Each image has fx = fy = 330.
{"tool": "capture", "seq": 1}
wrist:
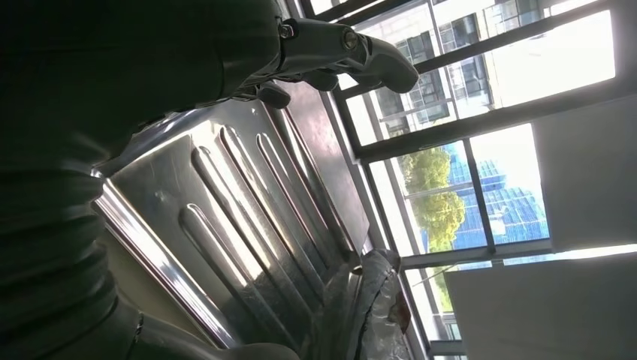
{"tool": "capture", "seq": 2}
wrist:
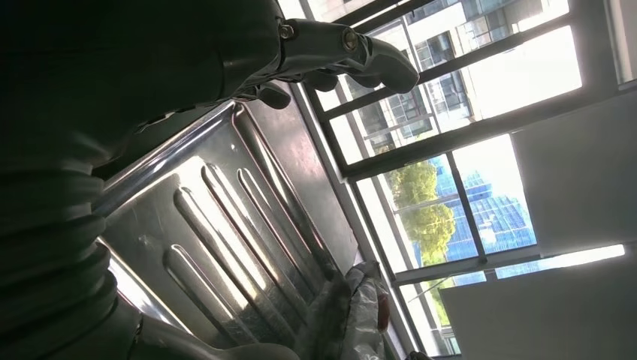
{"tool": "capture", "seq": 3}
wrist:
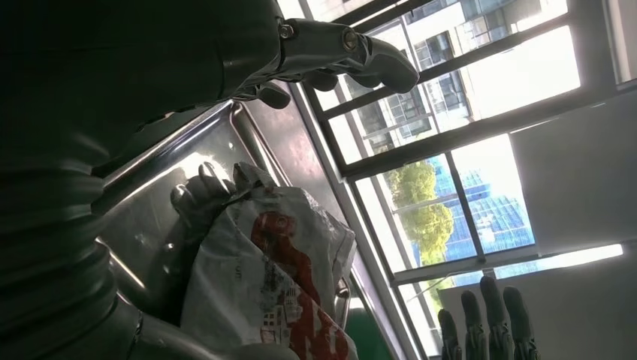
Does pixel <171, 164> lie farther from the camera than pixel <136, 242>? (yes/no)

yes

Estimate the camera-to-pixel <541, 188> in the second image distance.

around 2.07 m

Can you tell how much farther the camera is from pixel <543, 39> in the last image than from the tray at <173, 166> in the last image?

around 1.74 m

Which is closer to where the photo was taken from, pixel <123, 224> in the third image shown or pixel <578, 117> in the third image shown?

pixel <123, 224> in the third image shown

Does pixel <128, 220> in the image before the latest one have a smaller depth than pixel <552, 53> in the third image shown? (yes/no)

yes

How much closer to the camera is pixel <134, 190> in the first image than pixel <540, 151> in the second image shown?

1.85 m

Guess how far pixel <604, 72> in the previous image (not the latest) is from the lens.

around 1.86 m

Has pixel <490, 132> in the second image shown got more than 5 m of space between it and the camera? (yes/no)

no

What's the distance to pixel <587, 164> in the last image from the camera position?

around 1.97 m

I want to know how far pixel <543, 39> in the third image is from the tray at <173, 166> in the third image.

around 2.45 m

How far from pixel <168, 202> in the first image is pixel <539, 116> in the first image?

around 2.34 m

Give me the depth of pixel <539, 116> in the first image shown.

around 1.99 m

